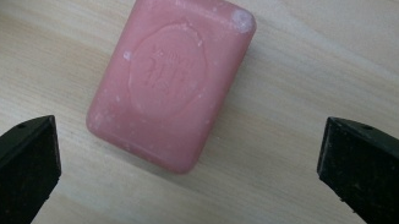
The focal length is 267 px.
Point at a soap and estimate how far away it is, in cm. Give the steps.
Location: (170, 74)
Endpoints: (115, 50), (224, 97)
Size in pixels = √((224 - 115)² + (97 - 50)²) = 119 px
True size ≈ 5.1 cm
Depth = focal length × true size / size in pixels = 267 × 5.1 / 119 = 11.4 cm
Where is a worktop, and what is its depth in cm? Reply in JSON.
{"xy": [301, 53], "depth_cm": 13.3}
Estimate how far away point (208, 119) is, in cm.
11.2
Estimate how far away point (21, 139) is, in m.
0.072
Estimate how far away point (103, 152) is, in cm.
14.4
